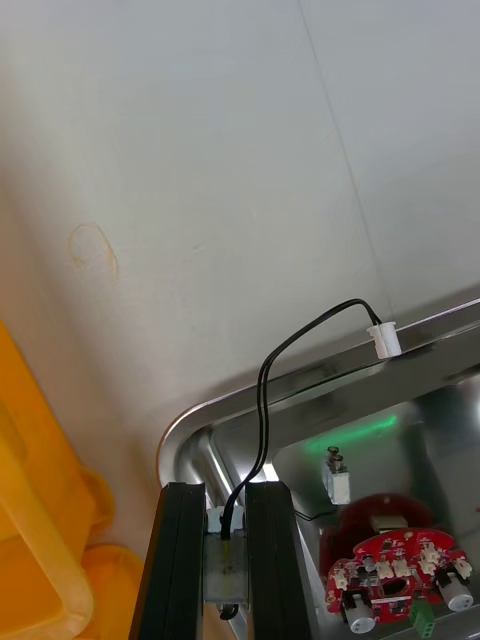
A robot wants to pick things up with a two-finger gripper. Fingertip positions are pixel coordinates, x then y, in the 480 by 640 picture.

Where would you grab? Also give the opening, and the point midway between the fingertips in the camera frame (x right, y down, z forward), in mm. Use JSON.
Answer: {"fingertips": [[308, 479], [361, 472]], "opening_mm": 33, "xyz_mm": [65, 102, 241]}

